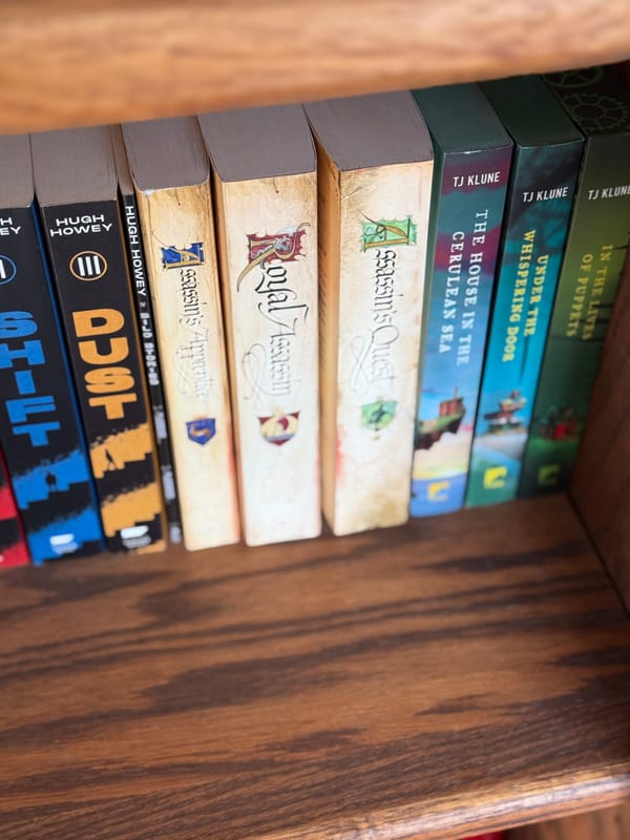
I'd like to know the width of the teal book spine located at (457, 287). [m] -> 0.033 m
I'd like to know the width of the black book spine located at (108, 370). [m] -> 0.035 m
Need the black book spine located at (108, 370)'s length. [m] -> 0.180 m
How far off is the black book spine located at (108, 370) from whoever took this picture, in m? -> 0.775 m
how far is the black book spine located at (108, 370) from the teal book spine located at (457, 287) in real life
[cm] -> 18.6 cm
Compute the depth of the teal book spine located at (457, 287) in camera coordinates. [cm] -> 77.9 cm
